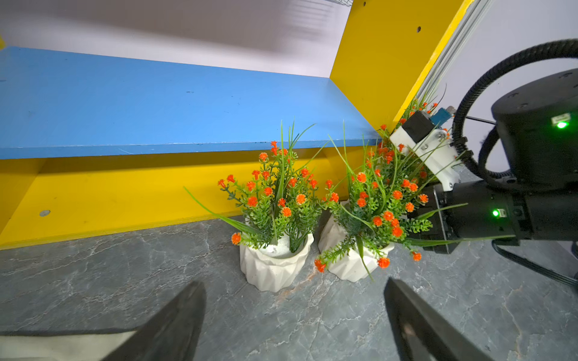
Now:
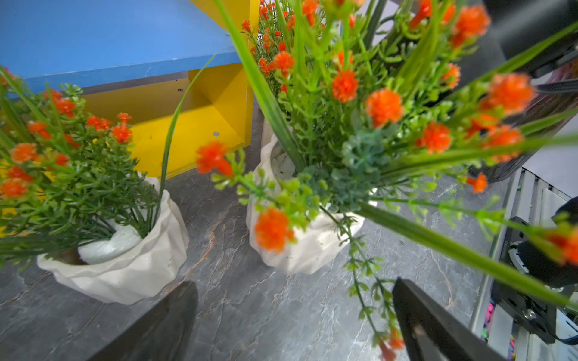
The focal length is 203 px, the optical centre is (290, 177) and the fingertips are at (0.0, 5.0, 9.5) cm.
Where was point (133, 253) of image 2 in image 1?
[293, 260]
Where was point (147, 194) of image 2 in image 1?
[310, 225]
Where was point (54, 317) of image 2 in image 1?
[220, 278]
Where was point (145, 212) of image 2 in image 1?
[300, 234]
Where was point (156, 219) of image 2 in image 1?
[305, 242]
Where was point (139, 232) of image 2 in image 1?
[290, 245]
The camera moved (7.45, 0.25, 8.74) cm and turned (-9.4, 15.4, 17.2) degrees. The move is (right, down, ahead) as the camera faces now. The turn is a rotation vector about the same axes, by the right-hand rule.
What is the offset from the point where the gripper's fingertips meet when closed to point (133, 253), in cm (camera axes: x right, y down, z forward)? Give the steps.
In image 1: (293, 260)
Lens distortion: small
Without the rotation = (293, 260) rotated by (9.4, -15.4, -17.2) degrees = (258, 228)
Disparity in x = 258 - 133 = 125 px
Pixels from centre = 258 - 290 = -32 px
Depth = (focal length · move right - pixels from centre · move ahead) / disparity = (203 · 7.45 - (-32) · 8.74) / 125 = (1512.35 - (-279.68)) / 125 = 1792.03 / 125 = 14.3 cm
Right of the camera ≈ -11.1 cm
Down from the camera ≈ 5.0 cm
Offset = (right, down, depth) - fingertips = (-11.1, 5.0, 14.3) - (0.0, 5.0, 9.5) = (-11.1, 0.0, 4.8) cm
Between the fingers? no
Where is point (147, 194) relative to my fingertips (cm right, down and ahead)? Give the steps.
In image 1: (310, 225)
Lens distortion: small
Without the rotation = (310, 225) rotated by (9.4, -15.4, -17.2) degrees = (264, 191)
Disparity in x = 264 - 147 = 117 px
Pixels from centre = 264 - 290 = -26 px
Depth = (focal length · move right - pixels from centre · move ahead) / disparity = (203 · 7.45 - (-26) · 8.74) / 117 = (1512.35 - (-227.24)) / 117 = 1739.59 / 117 = 14.9 cm
Right of the camera = (x - centre x) · depth / focal length = (147 - 290) · 14.9 / 203 = -10.5 cm
Down from the camera = (y - centre y) · depth / focal length = (194 - 177) · 14.9 / 203 = 1.2 cm
Offset = (right, down, depth) - fingertips = (-10.5, 1.2, 14.9) - (0.0, 5.0, 9.5) = (-10.5, -3.8, 5.4) cm
Between the fingers? no
